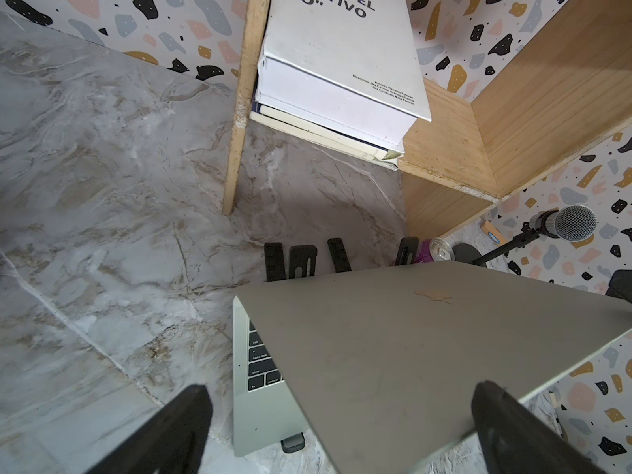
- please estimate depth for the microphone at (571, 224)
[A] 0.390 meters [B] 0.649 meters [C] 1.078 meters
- A
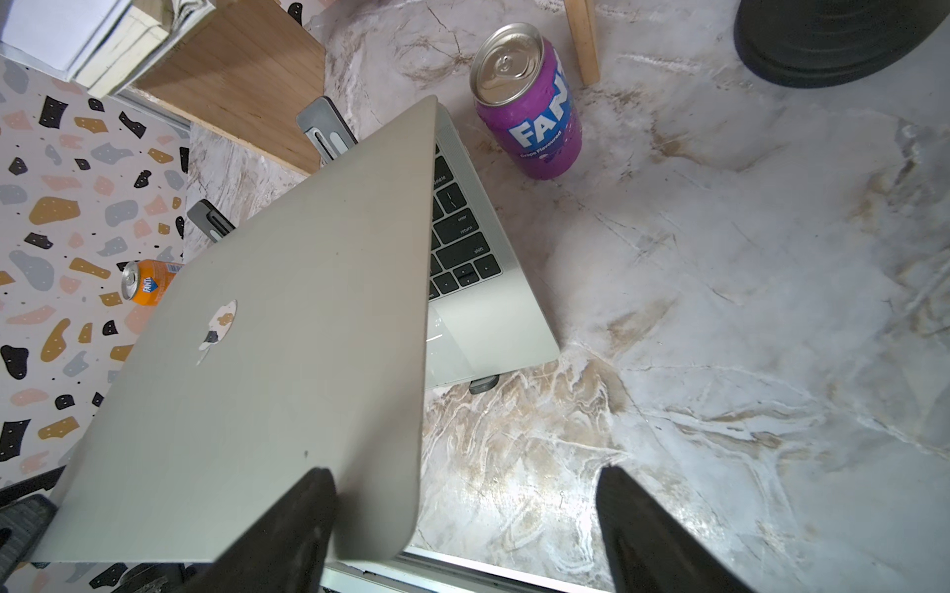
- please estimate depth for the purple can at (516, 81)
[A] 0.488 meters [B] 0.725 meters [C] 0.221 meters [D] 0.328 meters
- C
